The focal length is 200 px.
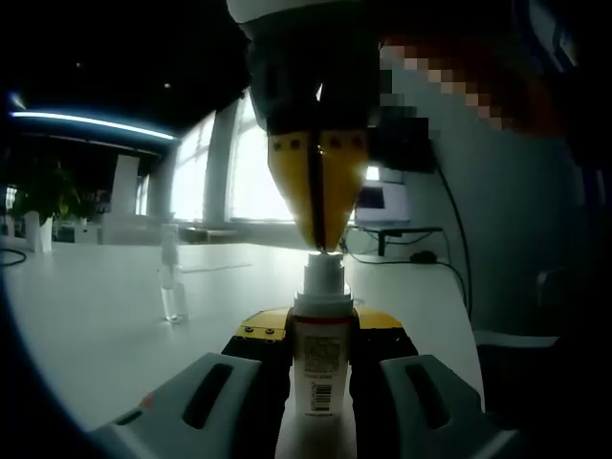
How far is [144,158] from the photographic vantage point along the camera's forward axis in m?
3.66

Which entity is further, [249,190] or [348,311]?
[249,190]

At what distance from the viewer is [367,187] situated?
100.7 cm

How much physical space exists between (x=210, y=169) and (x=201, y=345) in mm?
2818

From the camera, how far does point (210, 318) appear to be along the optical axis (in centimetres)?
21.9

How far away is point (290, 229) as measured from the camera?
1684mm

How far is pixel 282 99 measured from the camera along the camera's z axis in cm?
8.6

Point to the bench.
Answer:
(96, 316)

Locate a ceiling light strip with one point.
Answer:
[93, 121]

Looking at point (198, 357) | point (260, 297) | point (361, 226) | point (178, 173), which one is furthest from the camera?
point (178, 173)

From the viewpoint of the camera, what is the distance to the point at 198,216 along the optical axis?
2652 millimetres

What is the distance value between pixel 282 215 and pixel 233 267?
122.4 centimetres

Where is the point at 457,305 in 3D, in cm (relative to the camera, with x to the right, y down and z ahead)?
(23.1, 13.2, 23.6)

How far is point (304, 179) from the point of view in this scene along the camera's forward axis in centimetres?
8.8

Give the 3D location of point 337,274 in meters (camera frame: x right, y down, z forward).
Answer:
(0.013, 0.025, 0.094)

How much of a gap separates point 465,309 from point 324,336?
0.891 feet

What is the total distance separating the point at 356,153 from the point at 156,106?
11.844ft

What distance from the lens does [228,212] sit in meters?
2.25

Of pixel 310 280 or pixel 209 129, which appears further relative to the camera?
pixel 209 129
